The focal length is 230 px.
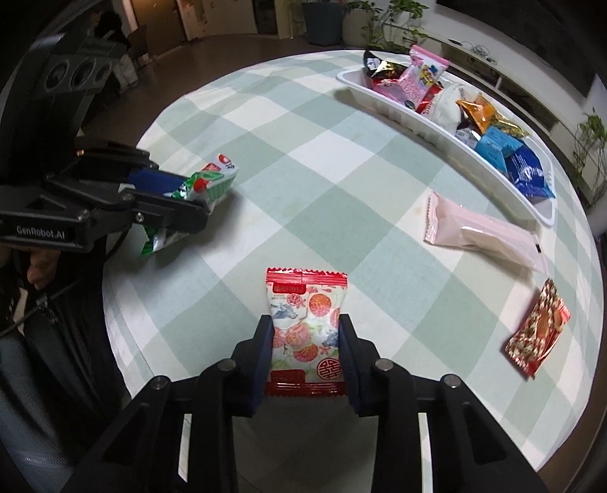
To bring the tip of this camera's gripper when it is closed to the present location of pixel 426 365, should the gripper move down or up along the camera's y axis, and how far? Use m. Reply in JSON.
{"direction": "down", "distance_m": 0.020}

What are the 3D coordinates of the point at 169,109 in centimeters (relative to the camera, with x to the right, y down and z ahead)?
(-18.6, -21.4, 22.9)

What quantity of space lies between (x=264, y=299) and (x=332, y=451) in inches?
3.63

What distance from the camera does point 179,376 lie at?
106mm

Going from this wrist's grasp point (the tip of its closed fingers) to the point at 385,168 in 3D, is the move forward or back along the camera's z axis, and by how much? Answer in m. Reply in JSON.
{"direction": "forward", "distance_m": 0.033}

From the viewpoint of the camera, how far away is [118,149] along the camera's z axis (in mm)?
99

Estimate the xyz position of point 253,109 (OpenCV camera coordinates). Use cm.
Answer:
(-5.2, -16.1, 20.2)

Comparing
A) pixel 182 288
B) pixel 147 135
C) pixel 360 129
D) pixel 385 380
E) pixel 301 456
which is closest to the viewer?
pixel 385 380

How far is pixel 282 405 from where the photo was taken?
0.337ft

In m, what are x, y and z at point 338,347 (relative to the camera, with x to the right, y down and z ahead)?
(0.015, 0.035, 0.093)

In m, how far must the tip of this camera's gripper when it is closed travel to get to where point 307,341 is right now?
0.037

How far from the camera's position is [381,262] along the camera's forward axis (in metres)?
0.133

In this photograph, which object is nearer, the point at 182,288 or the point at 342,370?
the point at 342,370

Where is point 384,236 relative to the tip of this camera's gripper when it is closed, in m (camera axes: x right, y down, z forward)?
(0.050, -0.053, 0.010)

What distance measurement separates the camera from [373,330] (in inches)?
4.62

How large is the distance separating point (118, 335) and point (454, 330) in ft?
0.702

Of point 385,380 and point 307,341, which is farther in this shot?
point 307,341

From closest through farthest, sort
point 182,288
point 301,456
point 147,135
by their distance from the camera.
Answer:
point 301,456
point 182,288
point 147,135

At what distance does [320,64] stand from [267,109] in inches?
6.59

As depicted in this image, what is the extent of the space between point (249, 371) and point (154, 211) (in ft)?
0.273

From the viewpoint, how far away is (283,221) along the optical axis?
14.6cm

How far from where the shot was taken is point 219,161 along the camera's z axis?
4.86 inches

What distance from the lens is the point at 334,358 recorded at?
92 millimetres

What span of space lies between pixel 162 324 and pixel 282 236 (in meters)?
0.093

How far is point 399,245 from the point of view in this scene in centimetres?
13.7

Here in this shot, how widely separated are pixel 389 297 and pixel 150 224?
0.432 ft

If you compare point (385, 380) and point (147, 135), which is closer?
point (385, 380)
